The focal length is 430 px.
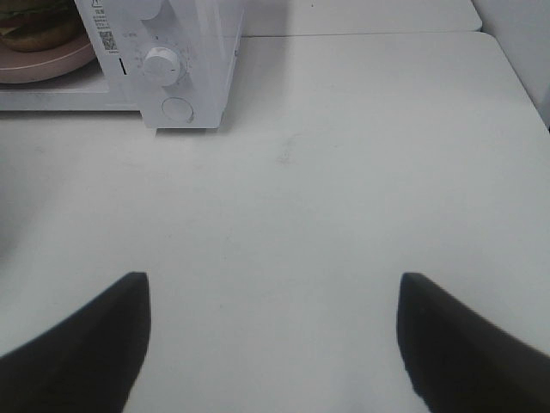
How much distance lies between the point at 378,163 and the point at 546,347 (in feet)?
0.78

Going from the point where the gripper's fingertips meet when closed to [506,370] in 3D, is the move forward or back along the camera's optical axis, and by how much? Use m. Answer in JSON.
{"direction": "back", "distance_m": 0.047}

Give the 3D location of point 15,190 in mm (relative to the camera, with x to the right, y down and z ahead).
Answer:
(-297, 1, 493)

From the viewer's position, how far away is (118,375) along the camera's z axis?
0.10 m

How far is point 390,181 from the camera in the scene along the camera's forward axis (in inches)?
18.68

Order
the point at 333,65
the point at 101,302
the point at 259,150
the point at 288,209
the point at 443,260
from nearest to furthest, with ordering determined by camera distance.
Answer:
the point at 101,302 < the point at 443,260 < the point at 288,209 < the point at 259,150 < the point at 333,65

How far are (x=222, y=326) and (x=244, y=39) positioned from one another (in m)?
0.49

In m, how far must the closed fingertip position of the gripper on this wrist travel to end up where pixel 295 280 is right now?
0.28

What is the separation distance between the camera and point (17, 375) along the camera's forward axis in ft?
0.22

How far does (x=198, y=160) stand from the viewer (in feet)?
1.69

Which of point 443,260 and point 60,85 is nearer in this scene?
point 443,260

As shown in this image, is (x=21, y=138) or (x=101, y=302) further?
(x=21, y=138)

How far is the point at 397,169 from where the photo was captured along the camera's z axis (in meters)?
0.49

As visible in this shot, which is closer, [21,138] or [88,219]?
[88,219]

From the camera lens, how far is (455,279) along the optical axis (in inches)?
15.33

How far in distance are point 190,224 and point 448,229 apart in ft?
0.86

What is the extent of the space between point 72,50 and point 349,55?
38.7 cm

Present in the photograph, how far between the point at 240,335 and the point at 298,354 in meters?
0.05

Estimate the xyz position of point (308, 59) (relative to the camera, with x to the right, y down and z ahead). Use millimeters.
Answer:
(49, -197, 651)

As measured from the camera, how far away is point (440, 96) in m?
0.57

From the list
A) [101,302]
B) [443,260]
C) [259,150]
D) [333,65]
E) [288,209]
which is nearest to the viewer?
[101,302]

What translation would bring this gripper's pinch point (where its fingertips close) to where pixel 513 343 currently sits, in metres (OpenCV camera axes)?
(0.046, -0.002, -0.037)

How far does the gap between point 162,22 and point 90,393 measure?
0.41 meters

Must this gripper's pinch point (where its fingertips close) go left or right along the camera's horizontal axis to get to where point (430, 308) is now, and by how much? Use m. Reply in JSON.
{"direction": "right", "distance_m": 0.036}

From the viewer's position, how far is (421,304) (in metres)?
0.10

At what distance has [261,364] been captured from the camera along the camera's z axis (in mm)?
347

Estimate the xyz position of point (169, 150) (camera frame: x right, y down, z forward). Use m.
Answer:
(-0.131, -0.049, 0.529)
